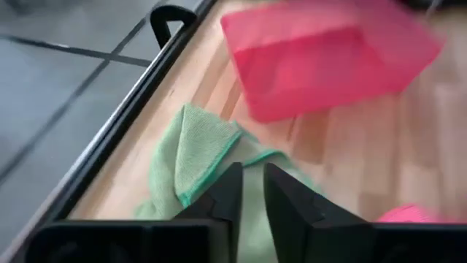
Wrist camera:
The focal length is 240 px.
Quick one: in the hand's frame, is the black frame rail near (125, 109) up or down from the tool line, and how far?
Down: 0.034 m
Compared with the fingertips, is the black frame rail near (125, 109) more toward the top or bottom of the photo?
Top
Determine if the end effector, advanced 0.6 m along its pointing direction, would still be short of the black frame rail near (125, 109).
No
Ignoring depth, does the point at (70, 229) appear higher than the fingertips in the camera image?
No
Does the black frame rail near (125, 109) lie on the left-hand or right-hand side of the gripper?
Left
